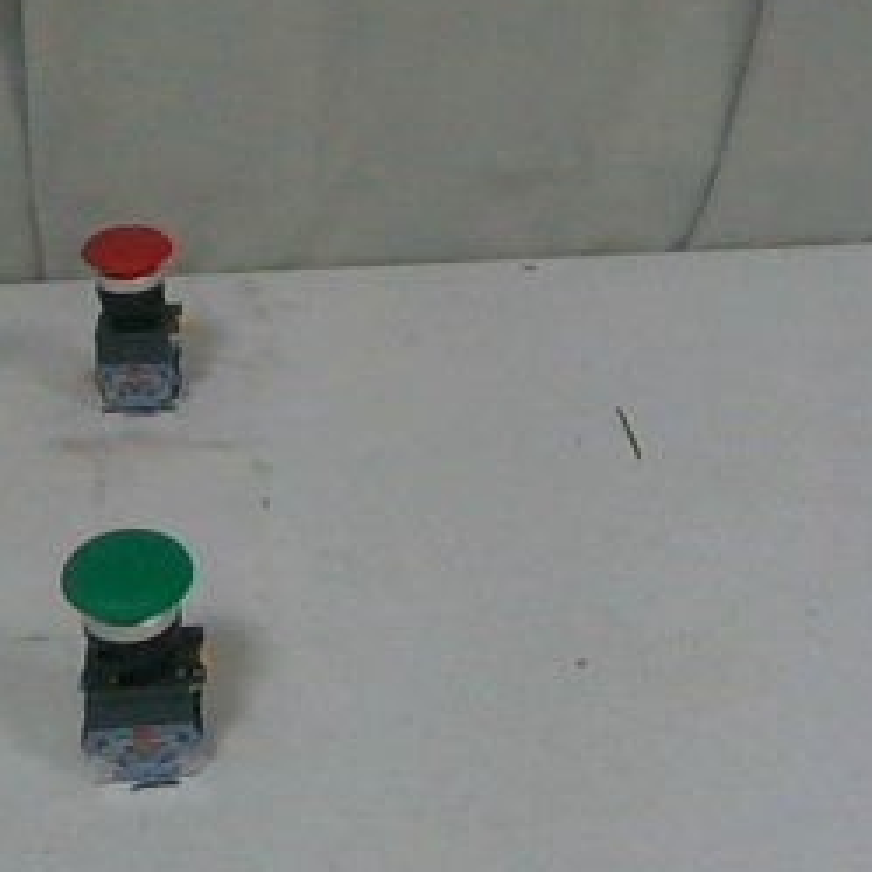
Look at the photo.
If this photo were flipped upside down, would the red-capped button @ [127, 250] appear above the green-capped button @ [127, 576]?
no
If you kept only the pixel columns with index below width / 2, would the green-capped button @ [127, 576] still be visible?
yes
